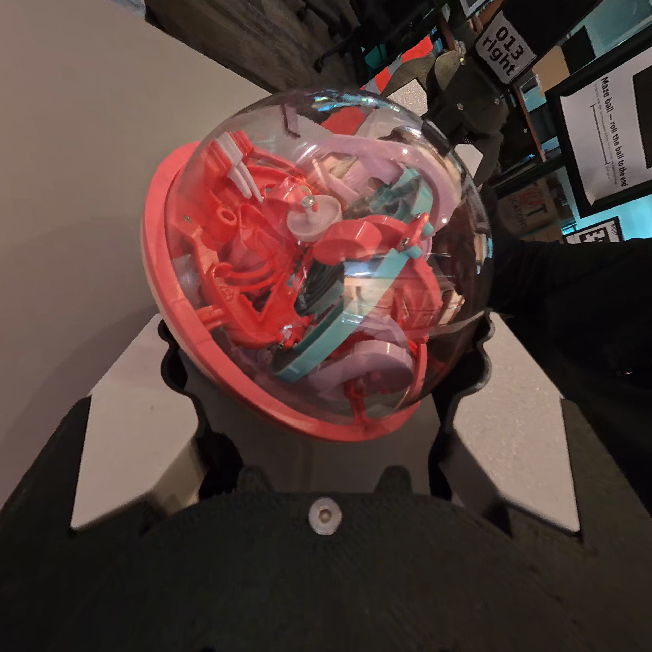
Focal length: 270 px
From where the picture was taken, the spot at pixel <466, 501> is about 2.5 inches away.
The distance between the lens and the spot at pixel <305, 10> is 73.9 inches.
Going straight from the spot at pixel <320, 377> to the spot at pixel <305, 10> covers 111.1 inches.
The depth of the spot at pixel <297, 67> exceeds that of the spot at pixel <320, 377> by 63.5 inches.
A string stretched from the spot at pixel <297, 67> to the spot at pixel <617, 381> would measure 88.1 inches.
